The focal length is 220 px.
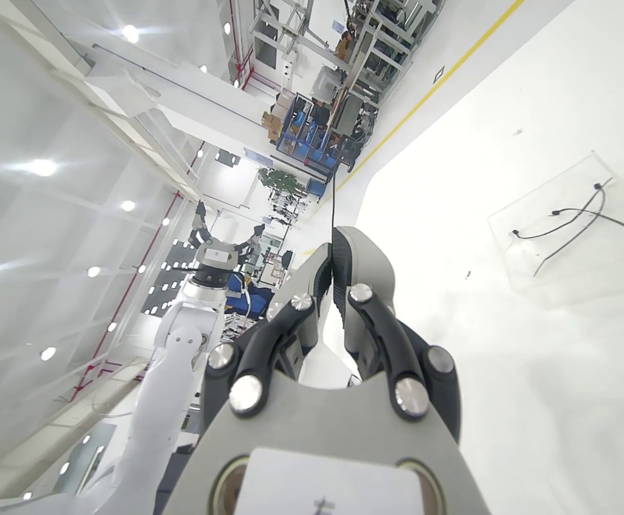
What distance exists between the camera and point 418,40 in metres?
3.081

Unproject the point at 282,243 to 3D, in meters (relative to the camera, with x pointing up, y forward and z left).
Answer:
(-0.068, 6.339, 1.395)

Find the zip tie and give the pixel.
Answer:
[334,195]

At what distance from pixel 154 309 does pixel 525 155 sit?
783.1 cm

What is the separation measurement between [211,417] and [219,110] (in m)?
5.469

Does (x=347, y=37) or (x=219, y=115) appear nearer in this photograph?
(x=347, y=37)

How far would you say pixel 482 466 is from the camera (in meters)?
0.200

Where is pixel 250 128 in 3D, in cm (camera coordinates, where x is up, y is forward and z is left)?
(233.2, 449.3, 167.6)

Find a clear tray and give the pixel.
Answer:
[511,264]

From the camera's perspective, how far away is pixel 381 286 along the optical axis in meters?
0.097

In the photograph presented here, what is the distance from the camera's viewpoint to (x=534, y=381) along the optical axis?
0.618ft

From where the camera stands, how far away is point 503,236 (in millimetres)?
259

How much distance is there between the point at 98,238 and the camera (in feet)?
14.311

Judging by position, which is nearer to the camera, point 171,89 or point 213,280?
point 213,280

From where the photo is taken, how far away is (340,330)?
561 millimetres

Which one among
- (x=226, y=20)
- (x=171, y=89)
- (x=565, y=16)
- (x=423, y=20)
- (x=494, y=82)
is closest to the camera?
(x=565, y=16)

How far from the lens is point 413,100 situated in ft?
8.439

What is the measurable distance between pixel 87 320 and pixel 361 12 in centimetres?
783.8

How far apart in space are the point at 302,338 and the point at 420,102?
2.943 meters
